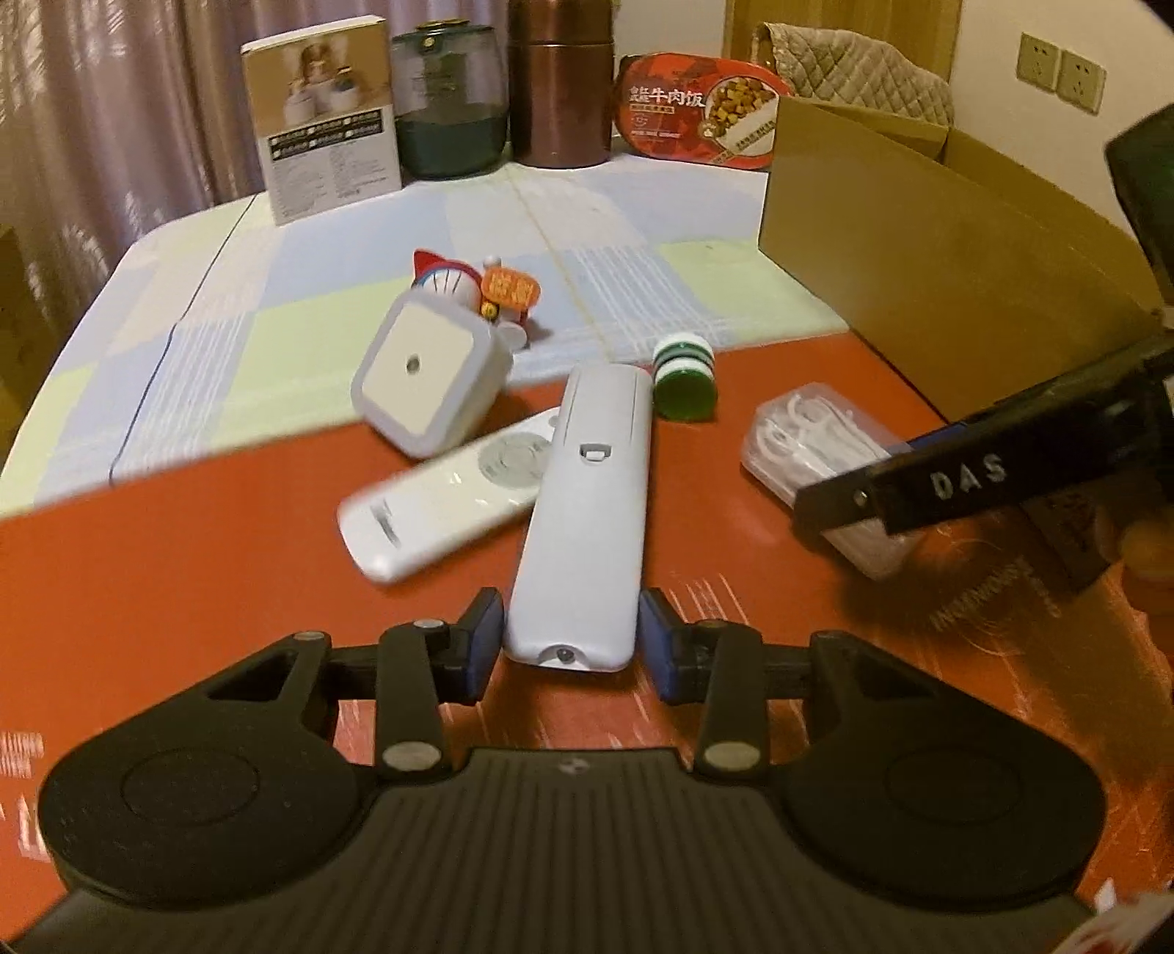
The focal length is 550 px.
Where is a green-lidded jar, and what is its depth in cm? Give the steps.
Position in the image: (682, 359)
Endpoints: (685, 332), (685, 421)
Span in pixels = 421 - 332 = 89 px
Physical span: about 4.3 cm
Distance = focal length * physical span / span in pixels = 550 * 4.3 / 89 = 26.6 cm
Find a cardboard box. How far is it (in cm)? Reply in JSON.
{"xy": [980, 279], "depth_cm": 20.8}
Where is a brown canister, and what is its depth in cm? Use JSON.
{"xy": [560, 41], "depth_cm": 41.6}
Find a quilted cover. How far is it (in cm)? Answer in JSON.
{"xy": [845, 67], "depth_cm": 54.1}
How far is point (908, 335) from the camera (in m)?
0.273
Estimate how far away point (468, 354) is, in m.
0.216
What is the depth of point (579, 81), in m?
0.451
